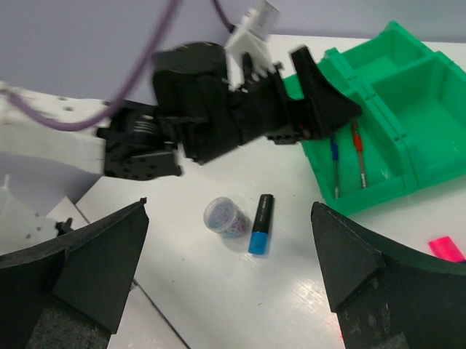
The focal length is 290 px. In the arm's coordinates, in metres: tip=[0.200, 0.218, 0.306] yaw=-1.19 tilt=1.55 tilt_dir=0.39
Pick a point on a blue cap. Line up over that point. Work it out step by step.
Blue cap: pixel (258, 245)
Spot straight below the gripper: (331, 320)
Offset right in the picture ≈ -0.089 m
Offset up in the picture ≈ 0.110 m
Picture right, in the arm's axes = (cos(yaw), sin(yaw)) = (cos(-1.19), sin(-1.19)) = (0.372, -0.928)
Picture up, in the arm's axes = (-sin(yaw), cos(yaw)) = (0.928, 0.372)
Move = offset right * picture right + offset up * picture up = -0.089 * (0.372, -0.928) + 0.110 * (0.928, 0.372) = (0.069, 0.124) m
Target = tip + move = (0.200, 0.218) + (0.069, 0.124) = (0.269, 0.342) m
Distance to move = sqrt(0.069^2 + 0.124^2) = 0.142 m
Lined up before moving (within 0.02 m)? 0.142 >= 0.02, so no
